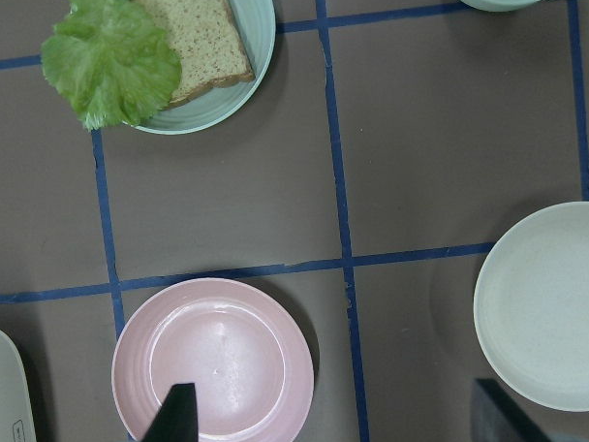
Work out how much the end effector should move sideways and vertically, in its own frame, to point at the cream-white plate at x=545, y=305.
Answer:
right: 0.235 m, down: 0.051 m
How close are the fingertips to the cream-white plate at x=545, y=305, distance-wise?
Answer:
0.375 m
